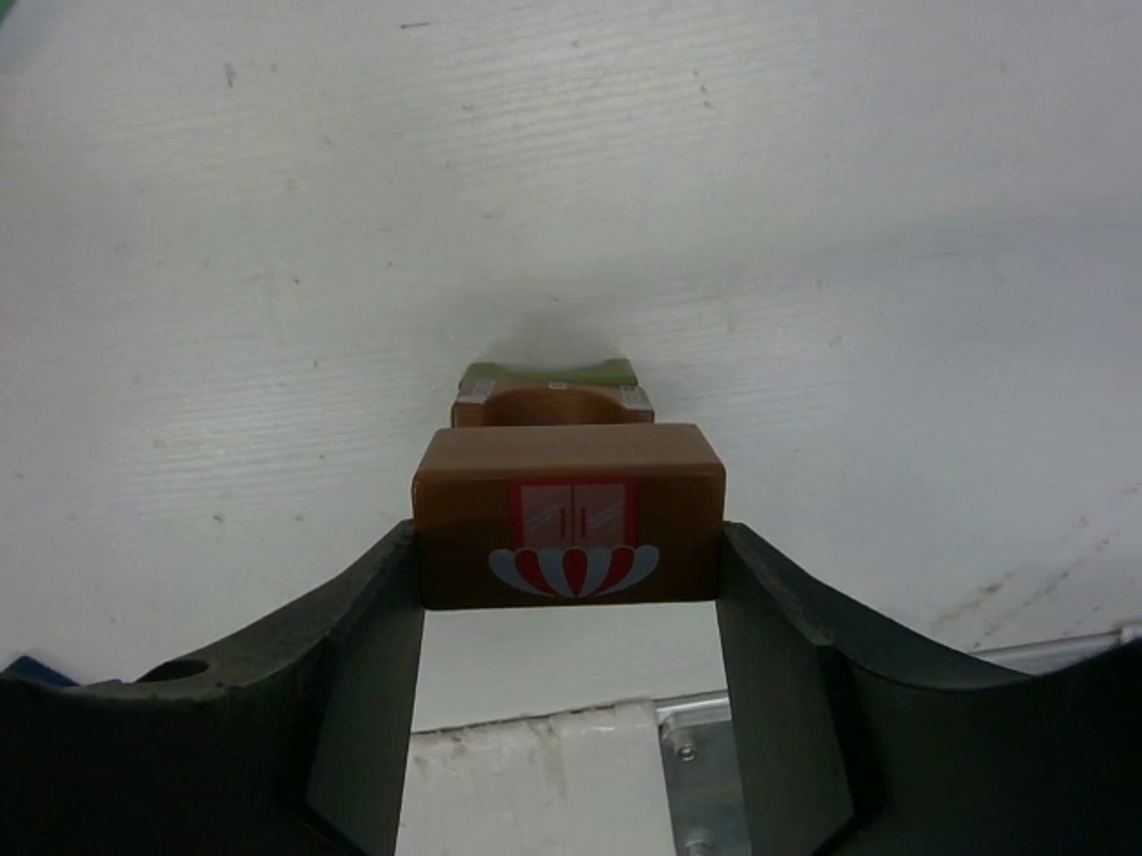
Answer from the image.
The longest measurement of the brown wooden arch block near [537, 516] is around 5.8 cm.
From where the picture was taken, the brown wooden arch block near [537, 516] is about 13.2 cm away.
For the brown wooden arch block near [537, 516], the width is 3.7 cm.
